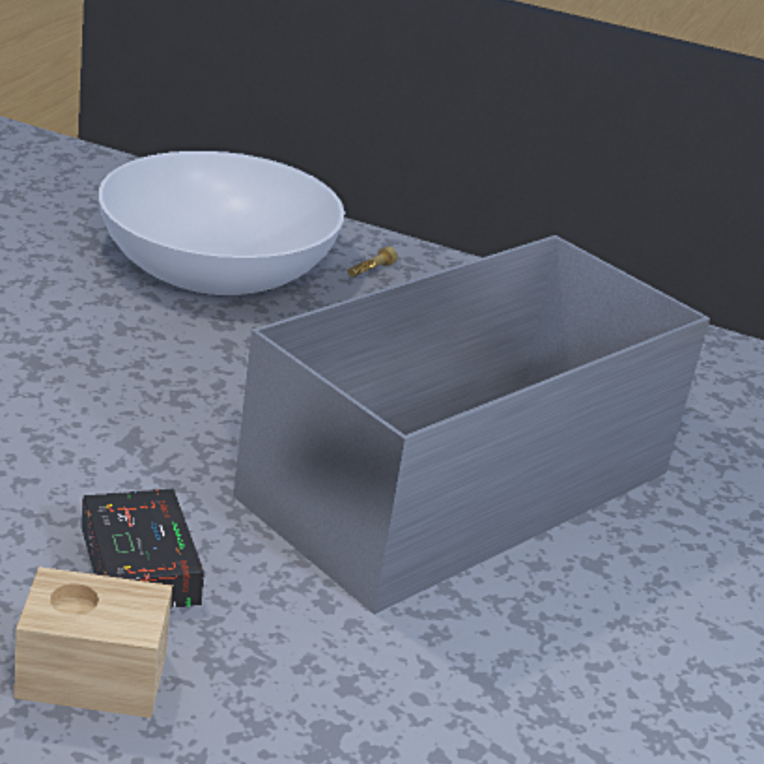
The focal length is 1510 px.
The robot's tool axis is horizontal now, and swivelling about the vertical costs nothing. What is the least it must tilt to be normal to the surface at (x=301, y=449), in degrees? approximately 0 degrees
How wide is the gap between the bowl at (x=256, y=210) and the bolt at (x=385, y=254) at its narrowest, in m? approximately 0.03m
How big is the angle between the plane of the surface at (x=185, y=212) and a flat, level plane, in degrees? approximately 39 degrees
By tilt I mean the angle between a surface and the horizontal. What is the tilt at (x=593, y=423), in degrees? approximately 90 degrees
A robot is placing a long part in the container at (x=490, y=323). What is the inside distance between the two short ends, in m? approximately 0.26m
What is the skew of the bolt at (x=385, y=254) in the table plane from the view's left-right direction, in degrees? approximately 52 degrees
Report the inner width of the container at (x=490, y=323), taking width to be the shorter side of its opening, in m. approximately 0.12m
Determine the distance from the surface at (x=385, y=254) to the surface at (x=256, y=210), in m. approximately 0.11m
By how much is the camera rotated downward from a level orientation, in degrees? approximately 31 degrees
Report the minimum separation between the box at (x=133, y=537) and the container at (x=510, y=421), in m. approximately 0.05m
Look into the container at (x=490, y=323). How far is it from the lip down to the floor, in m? approximately 0.12m
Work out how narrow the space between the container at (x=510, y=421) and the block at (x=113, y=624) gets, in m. approximately 0.12m
